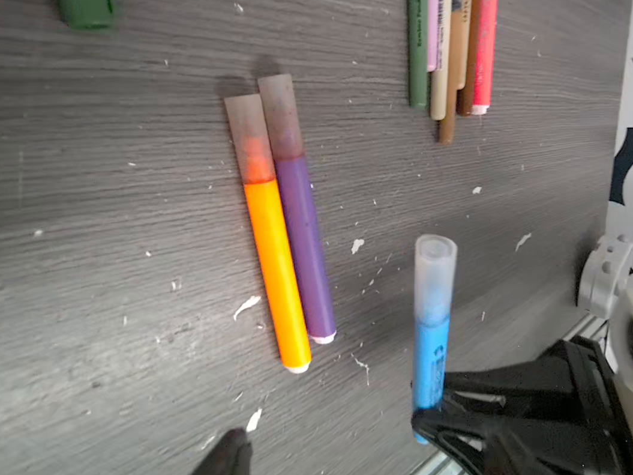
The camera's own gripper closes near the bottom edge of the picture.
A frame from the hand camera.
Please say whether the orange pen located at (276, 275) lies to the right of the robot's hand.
no
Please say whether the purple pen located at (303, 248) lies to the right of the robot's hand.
no
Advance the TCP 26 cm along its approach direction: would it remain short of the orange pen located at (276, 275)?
no
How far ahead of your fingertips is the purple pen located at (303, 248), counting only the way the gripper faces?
4.6 in more.
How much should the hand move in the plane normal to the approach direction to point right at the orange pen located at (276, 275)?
Shift 1.6 in left and 0.8 in down.
